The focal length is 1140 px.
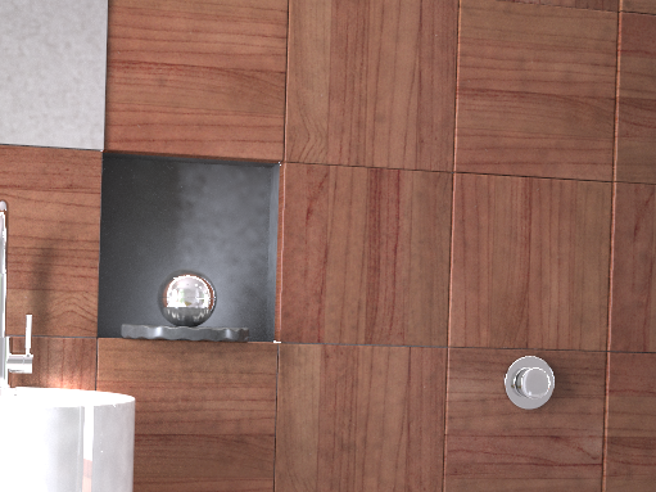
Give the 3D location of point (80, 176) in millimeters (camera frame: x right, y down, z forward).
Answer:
(-419, -117, 1923)

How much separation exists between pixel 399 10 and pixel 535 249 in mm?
500

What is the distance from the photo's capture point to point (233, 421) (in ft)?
6.45

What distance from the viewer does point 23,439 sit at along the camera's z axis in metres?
1.48

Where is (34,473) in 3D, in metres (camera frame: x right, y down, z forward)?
(-0.39, 0.30, 1.48)

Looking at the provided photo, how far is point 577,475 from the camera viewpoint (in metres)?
2.13

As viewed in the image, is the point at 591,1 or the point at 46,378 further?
the point at 591,1

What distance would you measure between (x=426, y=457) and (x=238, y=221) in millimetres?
554

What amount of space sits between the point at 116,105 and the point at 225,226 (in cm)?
31

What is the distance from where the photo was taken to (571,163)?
216 centimetres

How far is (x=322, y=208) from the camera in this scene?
2.03 meters

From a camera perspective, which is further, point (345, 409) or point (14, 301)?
point (345, 409)

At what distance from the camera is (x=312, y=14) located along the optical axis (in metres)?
2.05

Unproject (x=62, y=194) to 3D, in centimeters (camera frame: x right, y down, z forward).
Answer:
(-45, -9, 191)

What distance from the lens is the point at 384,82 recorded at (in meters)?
2.08

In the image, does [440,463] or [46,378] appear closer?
[46,378]

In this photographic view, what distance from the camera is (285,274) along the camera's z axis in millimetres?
2008

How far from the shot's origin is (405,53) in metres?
2.09

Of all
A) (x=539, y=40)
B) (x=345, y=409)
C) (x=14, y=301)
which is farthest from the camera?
(x=539, y=40)

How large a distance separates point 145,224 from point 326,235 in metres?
0.33

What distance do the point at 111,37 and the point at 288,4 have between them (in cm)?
32

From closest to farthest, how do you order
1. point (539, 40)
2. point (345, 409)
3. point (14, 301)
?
point (14, 301) → point (345, 409) → point (539, 40)

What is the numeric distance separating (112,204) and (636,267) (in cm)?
98
